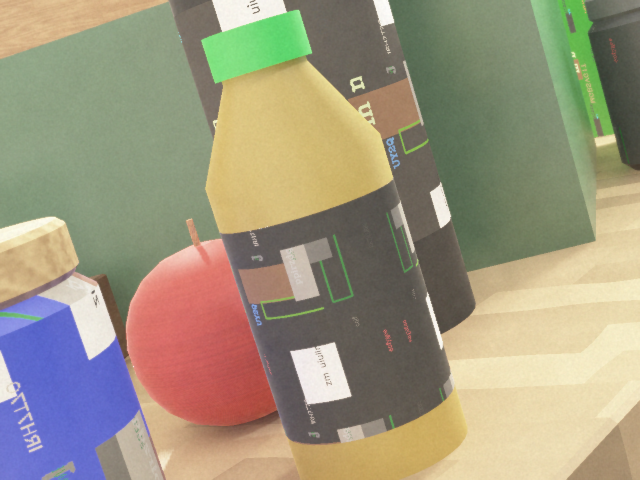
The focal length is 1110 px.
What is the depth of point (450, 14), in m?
0.520
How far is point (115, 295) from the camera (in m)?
0.597
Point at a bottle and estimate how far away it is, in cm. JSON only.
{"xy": [325, 264], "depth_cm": 30.9}
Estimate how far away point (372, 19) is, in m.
0.442
